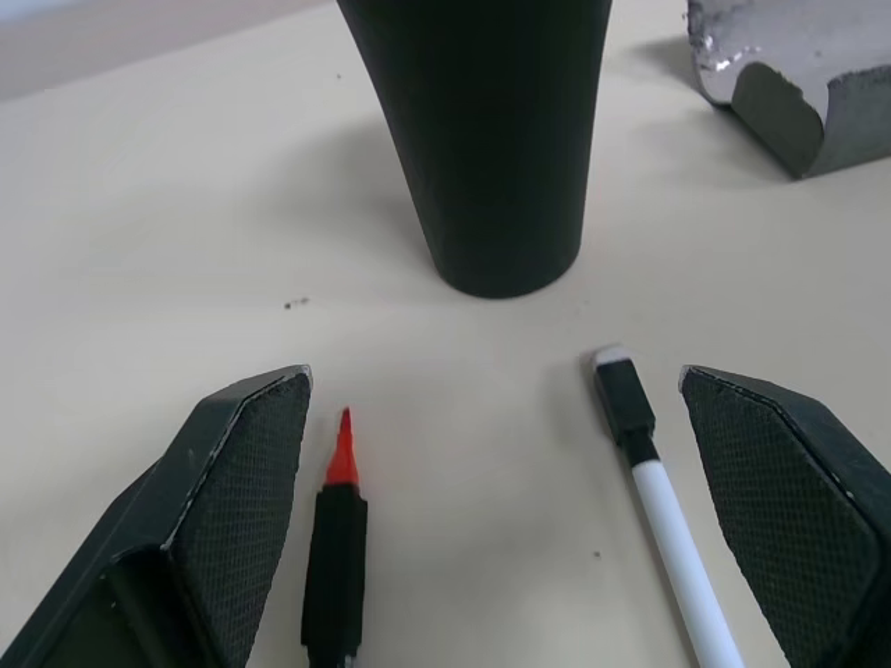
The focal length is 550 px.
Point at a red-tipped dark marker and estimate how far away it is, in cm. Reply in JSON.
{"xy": [336, 535], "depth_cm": 14.7}
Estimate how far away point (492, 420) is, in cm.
16.7
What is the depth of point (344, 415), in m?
0.17
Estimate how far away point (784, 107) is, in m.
0.22
